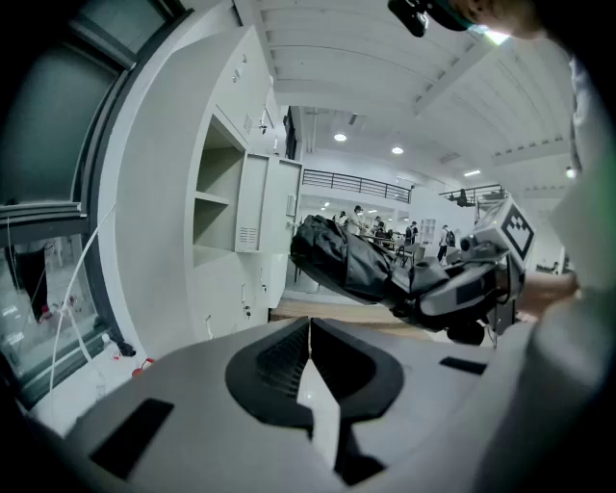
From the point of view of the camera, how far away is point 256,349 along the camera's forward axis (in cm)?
6.0

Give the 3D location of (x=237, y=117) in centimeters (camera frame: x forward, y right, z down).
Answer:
(36.8, -24.3, -43.7)

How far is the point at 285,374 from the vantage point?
0.237 feet

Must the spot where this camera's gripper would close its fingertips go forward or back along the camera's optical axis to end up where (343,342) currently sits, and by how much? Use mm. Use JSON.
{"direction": "back", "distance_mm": 40}

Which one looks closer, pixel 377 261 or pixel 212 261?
pixel 377 261

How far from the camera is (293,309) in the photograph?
1.559 meters

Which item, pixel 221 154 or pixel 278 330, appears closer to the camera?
pixel 278 330

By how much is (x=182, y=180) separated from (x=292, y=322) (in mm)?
380

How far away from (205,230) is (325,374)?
0.696 m

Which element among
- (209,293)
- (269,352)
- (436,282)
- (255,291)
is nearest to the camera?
(269,352)

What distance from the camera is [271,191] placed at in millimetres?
575

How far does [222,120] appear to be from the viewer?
30.7 cm

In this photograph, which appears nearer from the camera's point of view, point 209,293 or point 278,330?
point 278,330

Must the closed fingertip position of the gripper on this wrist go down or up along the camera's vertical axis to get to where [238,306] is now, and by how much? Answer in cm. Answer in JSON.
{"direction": "down", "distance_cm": 23.3}

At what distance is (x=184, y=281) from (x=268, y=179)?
1.554 feet

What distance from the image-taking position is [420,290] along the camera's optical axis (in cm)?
13.6

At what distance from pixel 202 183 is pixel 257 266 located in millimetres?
545

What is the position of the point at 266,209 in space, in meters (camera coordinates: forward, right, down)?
(0.581, -0.177, -0.153)

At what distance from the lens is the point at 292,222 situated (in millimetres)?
638

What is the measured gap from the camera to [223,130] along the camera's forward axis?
0.342 m

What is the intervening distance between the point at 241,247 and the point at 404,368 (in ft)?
2.067

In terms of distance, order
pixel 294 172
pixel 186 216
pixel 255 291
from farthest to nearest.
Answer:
pixel 255 291
pixel 294 172
pixel 186 216

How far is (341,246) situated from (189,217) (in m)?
0.348

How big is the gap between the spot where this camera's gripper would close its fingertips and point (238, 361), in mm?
72

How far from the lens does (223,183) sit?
536 millimetres

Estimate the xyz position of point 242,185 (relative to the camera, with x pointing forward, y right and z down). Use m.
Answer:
(0.524, -0.265, -0.242)

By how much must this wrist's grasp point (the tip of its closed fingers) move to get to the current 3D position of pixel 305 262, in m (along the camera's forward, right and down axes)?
(0.055, -0.012, -0.035)
